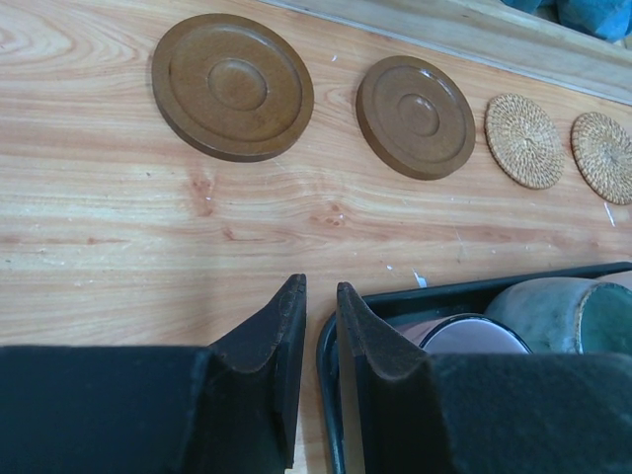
How far does the TCP still need to travel forward to reach the level of the tan woven coaster near (602,145), in cm? Reply in plain English.
=> Approx. 26.6 cm.
What lateral offset do the fingertips have to make up to be aligned with the tan woven coaster near (602,145), in cm? Reply in plain English.
=> 29.6 cm to the right to line up with the tan woven coaster near (602,145).
Looking at the gripper, is the dark brown coaster near (233,91) off to its left or its right? Reply in plain English.
=> Left, that's it.
What is the remaining forward travel for the fingers to reach the dark brown coaster near (233,91), in cm? Reply in plain English.
=> 16.4 cm from the fingertips.
